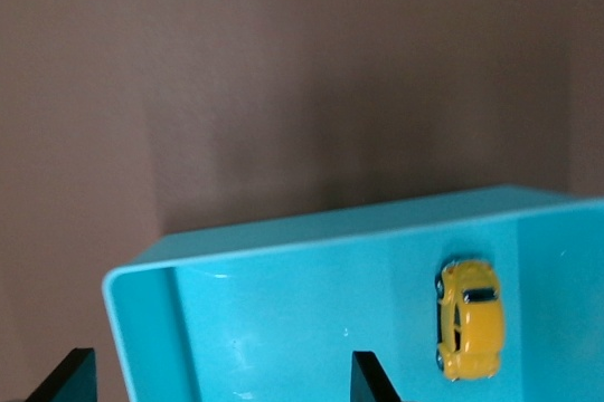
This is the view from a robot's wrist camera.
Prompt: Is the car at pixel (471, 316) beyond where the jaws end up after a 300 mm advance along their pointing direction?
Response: No.

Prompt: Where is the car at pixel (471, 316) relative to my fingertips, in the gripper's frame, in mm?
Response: Right 179 mm; down 46 mm; forward 166 mm.

